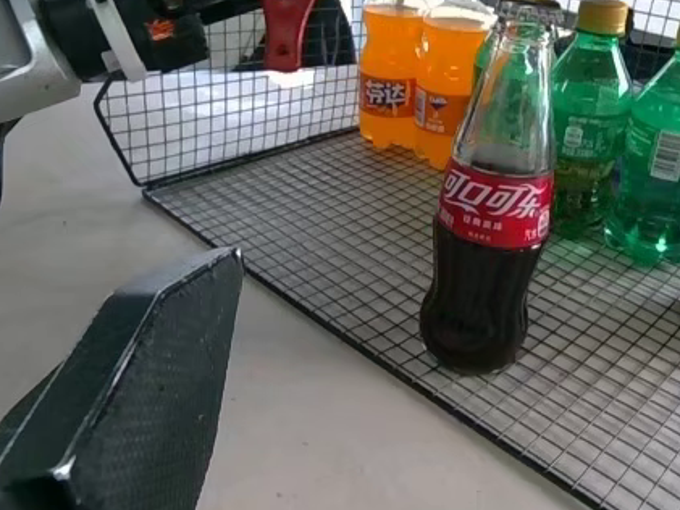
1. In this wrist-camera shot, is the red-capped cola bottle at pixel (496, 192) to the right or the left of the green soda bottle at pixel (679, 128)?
Left.
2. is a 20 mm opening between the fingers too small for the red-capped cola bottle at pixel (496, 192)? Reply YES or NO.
YES.
